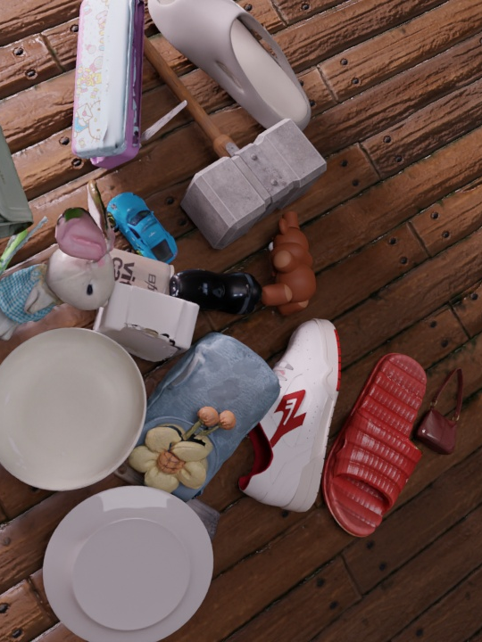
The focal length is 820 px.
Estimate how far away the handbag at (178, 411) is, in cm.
91.6
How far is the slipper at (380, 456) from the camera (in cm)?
102.7
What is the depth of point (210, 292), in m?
0.952
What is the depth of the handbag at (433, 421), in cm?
108.3
